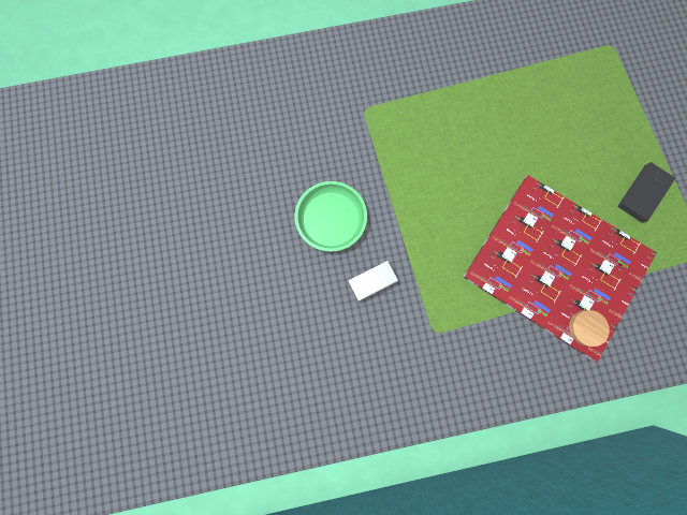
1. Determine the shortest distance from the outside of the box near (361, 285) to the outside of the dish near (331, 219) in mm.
43mm.
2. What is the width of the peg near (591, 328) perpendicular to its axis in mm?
50mm.
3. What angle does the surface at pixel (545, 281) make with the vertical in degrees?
90°.
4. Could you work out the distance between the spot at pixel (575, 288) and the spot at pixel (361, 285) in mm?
313mm.
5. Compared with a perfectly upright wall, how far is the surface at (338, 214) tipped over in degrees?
90°.
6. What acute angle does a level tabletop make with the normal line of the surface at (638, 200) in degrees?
90°.
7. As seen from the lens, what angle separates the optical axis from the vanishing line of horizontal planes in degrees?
80°.
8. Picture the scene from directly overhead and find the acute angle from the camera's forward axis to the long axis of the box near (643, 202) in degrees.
37°.
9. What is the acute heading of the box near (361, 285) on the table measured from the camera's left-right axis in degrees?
27°.
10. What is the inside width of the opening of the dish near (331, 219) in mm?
98mm.
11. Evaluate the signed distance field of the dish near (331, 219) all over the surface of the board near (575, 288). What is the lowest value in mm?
162mm.
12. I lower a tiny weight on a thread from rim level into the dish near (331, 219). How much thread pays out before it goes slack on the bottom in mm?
18mm.
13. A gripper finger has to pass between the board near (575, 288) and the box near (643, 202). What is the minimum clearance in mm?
34mm.
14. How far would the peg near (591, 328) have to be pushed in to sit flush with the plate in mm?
10mm.
